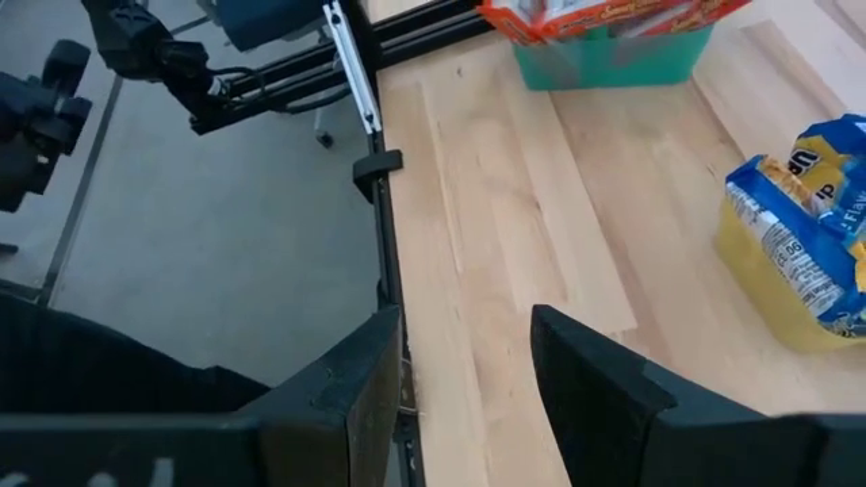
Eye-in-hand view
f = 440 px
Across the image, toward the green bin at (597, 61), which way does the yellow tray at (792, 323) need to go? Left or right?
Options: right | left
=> left
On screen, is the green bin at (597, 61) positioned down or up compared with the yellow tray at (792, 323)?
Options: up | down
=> up
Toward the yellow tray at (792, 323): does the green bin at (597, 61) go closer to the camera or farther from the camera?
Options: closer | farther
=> closer
